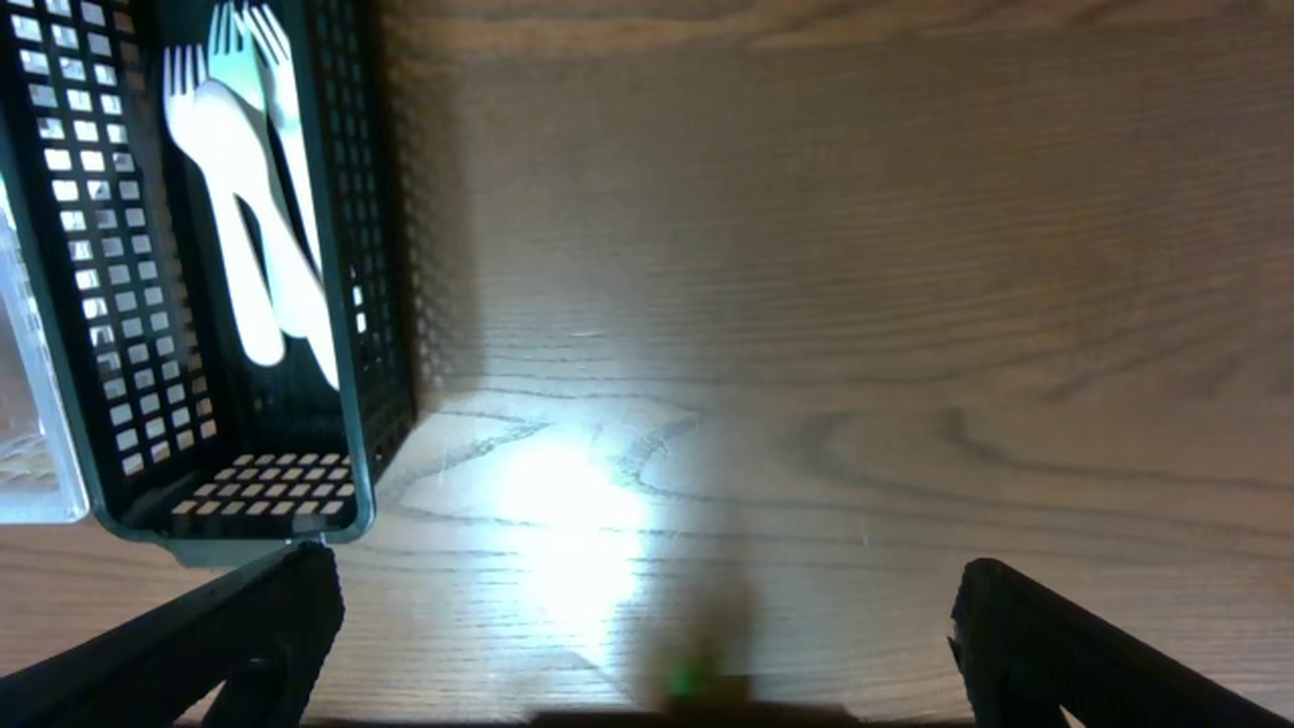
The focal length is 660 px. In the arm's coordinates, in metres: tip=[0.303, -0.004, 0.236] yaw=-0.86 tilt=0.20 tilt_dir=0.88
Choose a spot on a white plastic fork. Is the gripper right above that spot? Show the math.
White plastic fork: at (182, 59)
Where the gripper would land: (660, 319)
Offset right in the picture ≈ -0.228 m
Offset up in the picture ≈ 0.124 m
Picture right, in the arm's axes = (cos(yaw), sin(yaw)) = (cos(-0.86), sin(-0.86)) = (0.652, -0.758)
Picture up, in the arm's axes = (-sin(yaw), cos(yaw)) = (0.758, 0.652)
Move = offset right * picture right + offset up * picture up = -0.228 * (0.652, -0.758) + 0.124 * (0.758, 0.652) = (-0.055, 0.254) m
New position = tip + move = (0.303, -0.004) + (-0.055, 0.254) = (0.248, 0.250) m
Length of the move = sqrt((-0.055)^2 + 0.254^2) = 0.260 m
Lined up (within 0.02 m)? 0.260 >= 0.02, so no
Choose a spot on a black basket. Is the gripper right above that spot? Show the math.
Black basket: at (235, 456)
Where the gripper would land: (660, 319)
Offset right in the picture ≈ -0.232 m
Offset up in the picture ≈ -0.078 m
Picture right, in the arm's axes = (cos(yaw), sin(yaw)) = (cos(-0.86), sin(-0.86)) = (0.652, -0.758)
Picture up, in the arm's axes = (-sin(yaw), cos(yaw)) = (0.758, 0.652)
Move = offset right * picture right + offset up * picture up = -0.232 * (0.652, -0.758) + (-0.078) * (0.758, 0.652) = (-0.210, 0.125) m
New position = tip + move = (0.303, -0.004) + (-0.210, 0.125) = (0.093, 0.121) m
Length of the move = sqrt((-0.210)^2 + 0.125^2) = 0.244 m
Lined up (within 0.02 m)? 0.244 >= 0.02, so no
